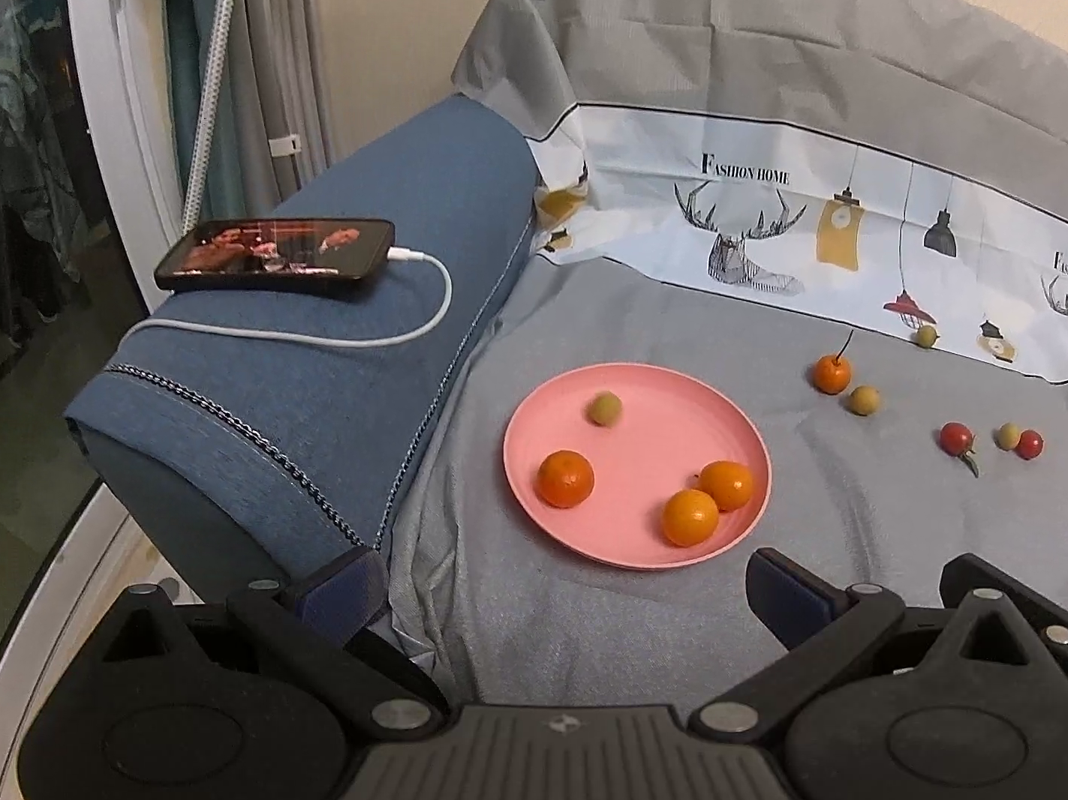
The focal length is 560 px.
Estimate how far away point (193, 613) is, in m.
0.081
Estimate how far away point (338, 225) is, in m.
0.344
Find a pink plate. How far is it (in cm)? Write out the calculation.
Pixel: (677, 425)
Opposite edges: (504, 437), (769, 495)
Size in pixels = √((769 − 504)² + (495 − 437)²) = 271 px
Physical size ≈ 20.2 cm
Distance = focal length × physical size / size in pixels = 560 × 20.2 / 271 = 41.7 cm
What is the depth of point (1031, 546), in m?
0.371
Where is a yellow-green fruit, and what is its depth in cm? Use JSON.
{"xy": [606, 408], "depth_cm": 45.0}
